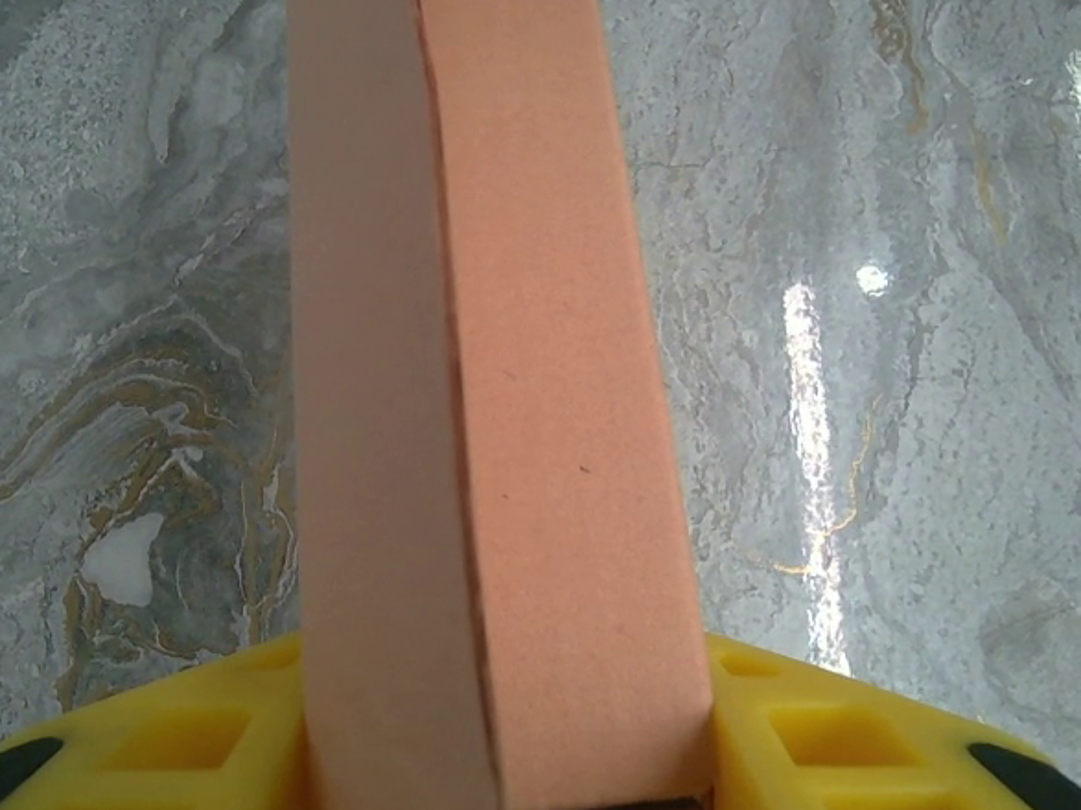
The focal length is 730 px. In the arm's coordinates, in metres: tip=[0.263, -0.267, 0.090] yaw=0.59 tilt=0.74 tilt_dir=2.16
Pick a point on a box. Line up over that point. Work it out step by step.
Box: at (505, 665)
Spot straight below the gripper: (510, 672)
Offset right in the image ≈ -0.001 m
Offset up in the image ≈ 0.003 m
Image right, in the arm's axes = (cos(yaw), sin(yaw)) = (cos(0.59), sin(0.59)) = (0.831, 0.556)
Image up, in the arm's axes = (-sin(yaw), cos(yaw)) = (-0.556, 0.831)
Move = offset right × image right + offset up × image up = -0.001 × (0.831, 0.556) + 0.003 × (-0.556, 0.831) = (-0.002, 0.002) m
Target = tip + move = (0.263, -0.267) + (-0.002, 0.002) = (0.261, -0.265) m
Distance to move = √((-0.002)² + 0.002²) = 0.003 m
Lined up to begin with (within 0.02 m)? 0.003 < 0.02, so yes
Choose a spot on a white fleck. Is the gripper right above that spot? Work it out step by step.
White fleck: at (116, 566)
Spot straight below the gripper: (510, 672)
Offset right in the image ≈ -0.094 m
Offset up in the image ≈ 0.018 m
Image right, in the arm's axes = (cos(yaw), sin(yaw)) = (cos(0.59), sin(0.59)) = (0.831, 0.556)
Image up, in the arm's axes = (-sin(yaw), cos(yaw)) = (-0.556, 0.831)
Move = offset right × image right + offset up × image up = -0.094 × (0.831, 0.556) + 0.018 × (-0.556, 0.831) = (-0.088, -0.037) m
Target = tip + move = (0.263, -0.267) + (-0.088, -0.037) = (0.175, -0.304) m
Distance to move = √((-0.088)² + (-0.037)²) = 0.095 m
Lined up (within 0.02 m)? 0.095 ≥ 0.02, so no
